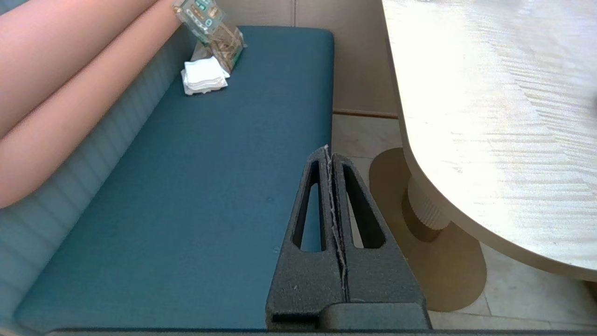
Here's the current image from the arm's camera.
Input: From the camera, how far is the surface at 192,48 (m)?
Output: ~1.143 m.
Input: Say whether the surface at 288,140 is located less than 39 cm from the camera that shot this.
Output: Nope.
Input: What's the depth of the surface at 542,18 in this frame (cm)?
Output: ~64.6 cm.
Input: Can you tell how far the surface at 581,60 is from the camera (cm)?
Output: ~52.1 cm.
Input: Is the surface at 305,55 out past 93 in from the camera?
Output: Nope.
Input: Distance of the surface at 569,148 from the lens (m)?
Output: ~0.372 m.
